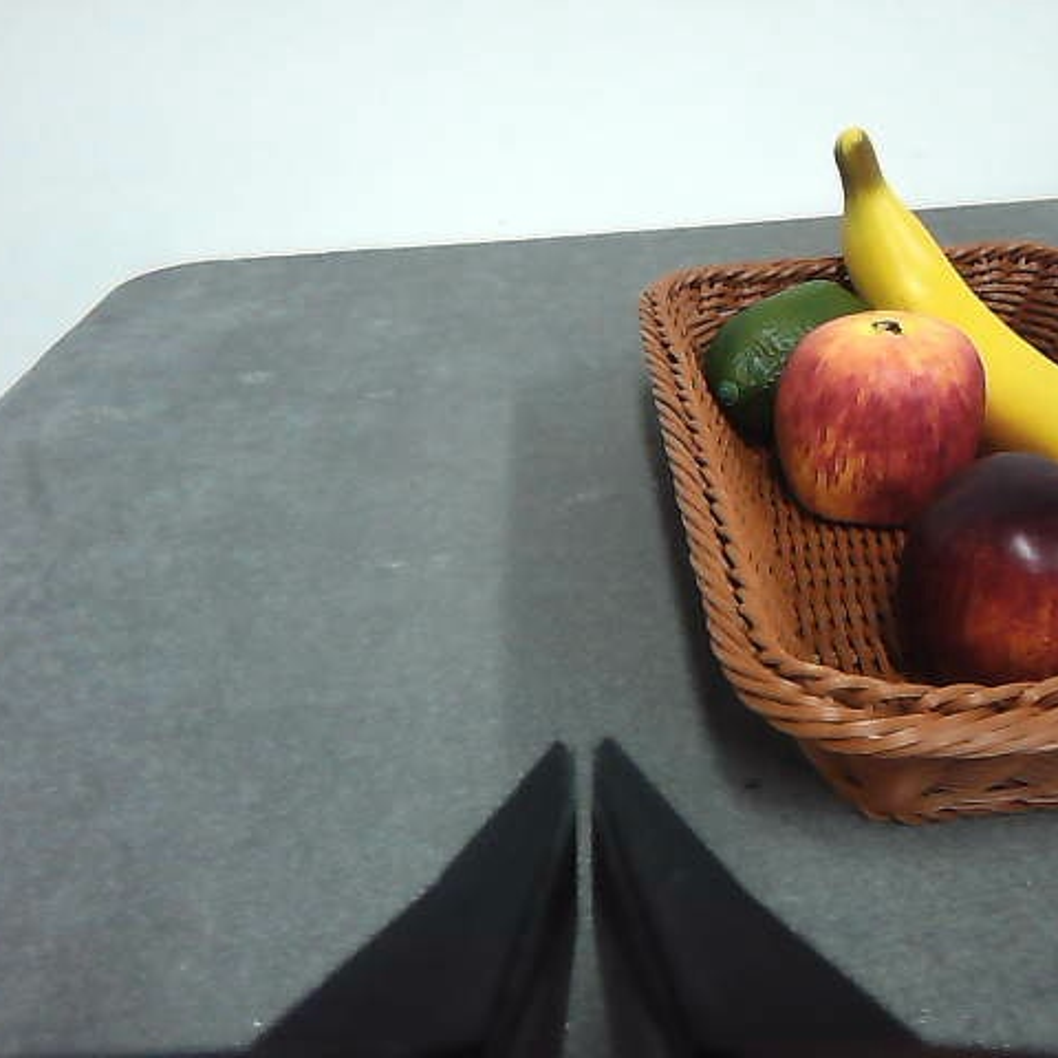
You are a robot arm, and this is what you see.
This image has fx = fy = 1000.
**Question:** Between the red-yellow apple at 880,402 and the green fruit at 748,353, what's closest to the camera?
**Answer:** the red-yellow apple

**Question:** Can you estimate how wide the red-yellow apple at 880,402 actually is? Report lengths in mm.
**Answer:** 67 millimeters

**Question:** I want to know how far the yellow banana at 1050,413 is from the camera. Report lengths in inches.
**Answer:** 13.5 inches

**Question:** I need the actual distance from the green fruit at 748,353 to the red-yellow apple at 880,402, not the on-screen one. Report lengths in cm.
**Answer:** 7.8 centimeters

